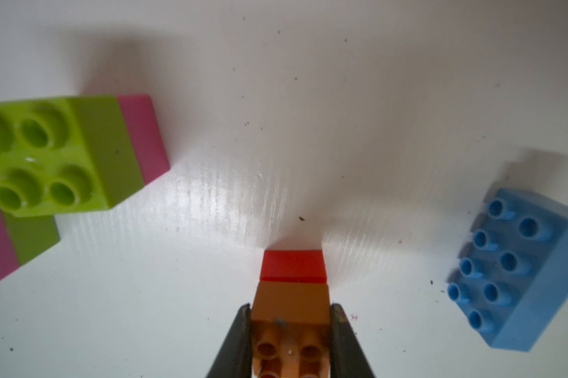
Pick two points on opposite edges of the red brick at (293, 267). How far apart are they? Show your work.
Actual size ≈ 3.0 cm
Endpoints: (262, 267), (325, 267)
Apparent size = 325 - 262 = 63 px
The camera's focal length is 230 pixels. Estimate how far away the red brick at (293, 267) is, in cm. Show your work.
Depth = focal length · actual size / apparent size = 230 · 3.0 / 63 = 11.0 cm
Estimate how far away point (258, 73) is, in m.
0.092
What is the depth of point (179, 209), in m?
0.113
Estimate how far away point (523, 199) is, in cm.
10.1
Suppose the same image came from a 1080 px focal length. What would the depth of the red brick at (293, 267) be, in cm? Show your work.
Depth = focal length · actual size / apparent size = 1080 · 3.0 / 63 = 51.4 cm
